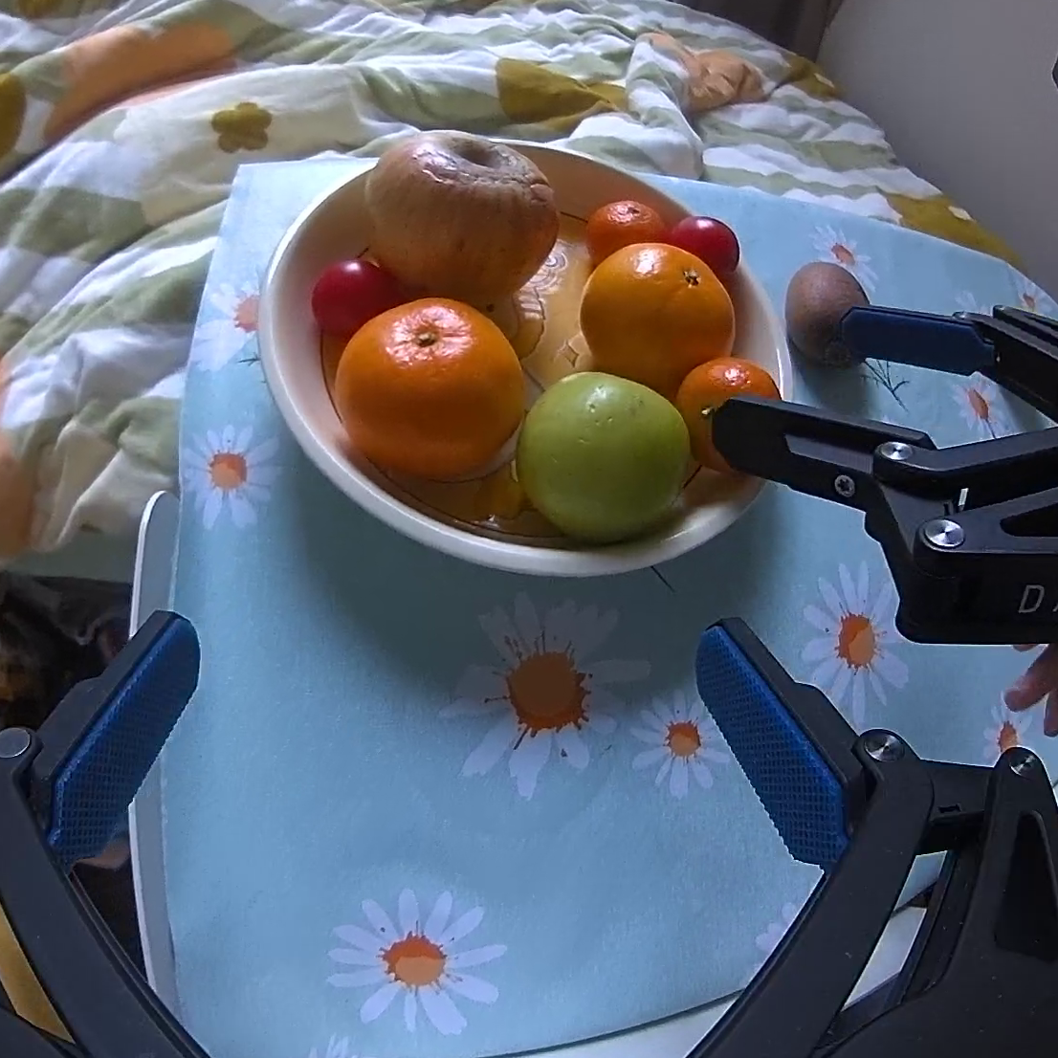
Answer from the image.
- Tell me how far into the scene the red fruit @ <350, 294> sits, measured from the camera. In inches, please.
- 7.8 in.
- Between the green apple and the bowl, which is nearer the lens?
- The green apple.
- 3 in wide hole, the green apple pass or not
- Yes.
